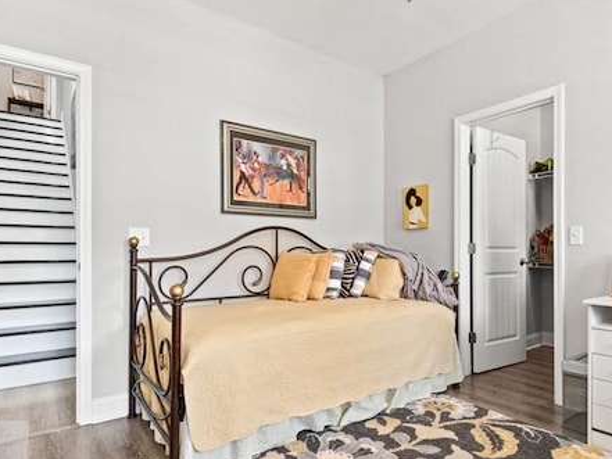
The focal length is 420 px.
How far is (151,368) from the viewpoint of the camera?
7.49ft

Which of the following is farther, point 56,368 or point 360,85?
point 360,85

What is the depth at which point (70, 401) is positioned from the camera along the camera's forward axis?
289cm

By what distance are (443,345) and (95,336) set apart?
7.22 ft

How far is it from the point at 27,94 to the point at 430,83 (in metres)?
6.92

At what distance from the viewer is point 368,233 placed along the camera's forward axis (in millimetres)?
3977

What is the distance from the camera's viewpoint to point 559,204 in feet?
8.63

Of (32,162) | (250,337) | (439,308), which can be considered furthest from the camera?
(32,162)

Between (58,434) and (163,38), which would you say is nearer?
(58,434)

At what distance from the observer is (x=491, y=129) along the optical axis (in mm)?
3680

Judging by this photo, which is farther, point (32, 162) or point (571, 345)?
point (32, 162)

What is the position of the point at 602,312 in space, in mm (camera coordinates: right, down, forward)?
(1588, 444, 2090)

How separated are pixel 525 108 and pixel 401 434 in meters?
2.37

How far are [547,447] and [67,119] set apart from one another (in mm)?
6074

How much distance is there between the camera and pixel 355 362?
7.71 feet

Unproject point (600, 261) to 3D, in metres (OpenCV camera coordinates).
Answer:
(1.81, 0.20, 2.42)

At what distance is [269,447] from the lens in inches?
82.1

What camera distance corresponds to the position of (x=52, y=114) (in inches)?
276

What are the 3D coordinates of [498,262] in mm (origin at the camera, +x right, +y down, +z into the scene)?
(1685, 291, 3514)

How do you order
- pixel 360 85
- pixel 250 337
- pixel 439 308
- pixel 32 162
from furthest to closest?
1. pixel 32 162
2. pixel 360 85
3. pixel 439 308
4. pixel 250 337

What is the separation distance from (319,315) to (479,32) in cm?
253

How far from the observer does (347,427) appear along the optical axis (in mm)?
2314

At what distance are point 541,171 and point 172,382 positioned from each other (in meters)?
3.83
